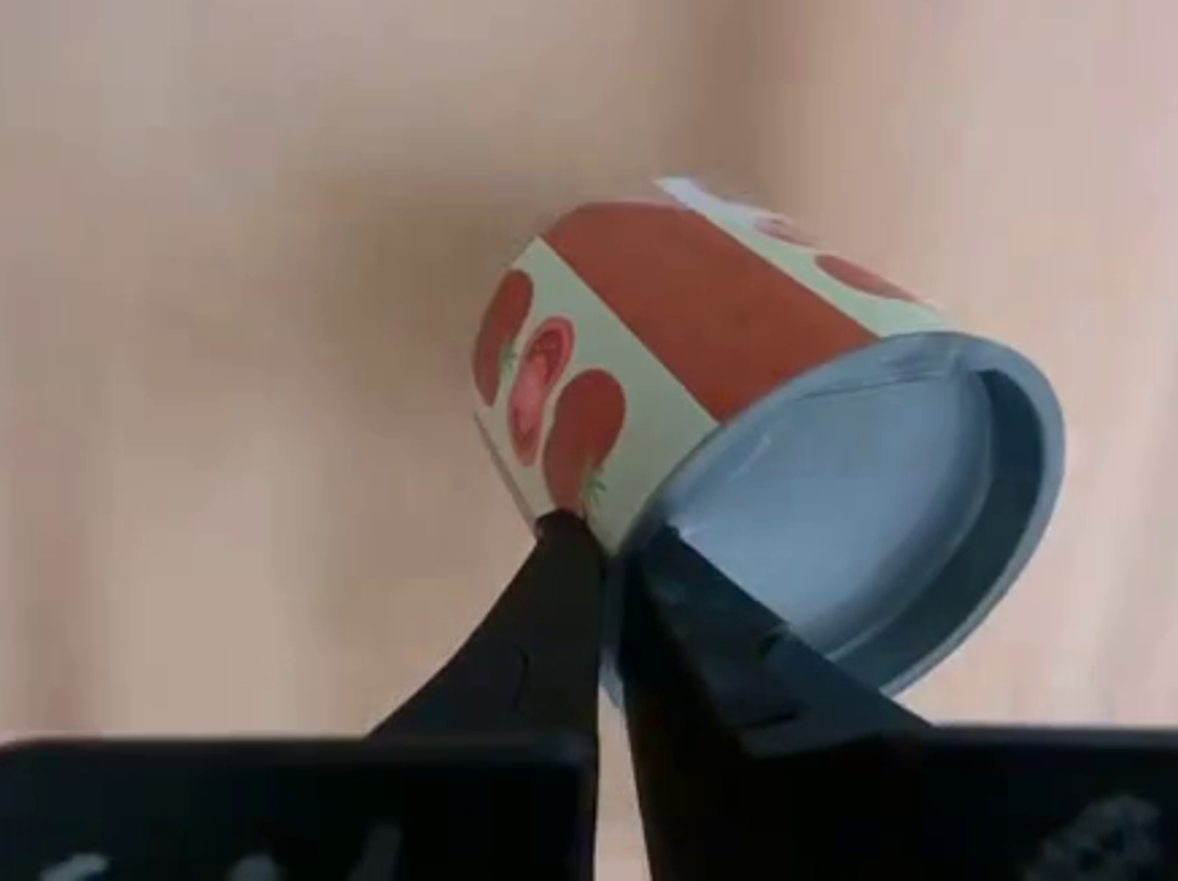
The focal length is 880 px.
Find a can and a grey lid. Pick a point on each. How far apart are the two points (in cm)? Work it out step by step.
Can: pixel (734, 394), depth ≈ 9.6 cm
Grey lid: pixel (861, 499), depth ≈ 12.8 cm
Gap across the image ≈ 3.0 cm
Depth gap = 12.8 - 9.6 = 3.2 cm
Total distance = √(gap across the image² + depth gap²) = √(3.0² + 3.2²) = 4.4 cm
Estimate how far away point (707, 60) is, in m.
0.177
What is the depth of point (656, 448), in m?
0.097
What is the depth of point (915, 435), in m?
0.124
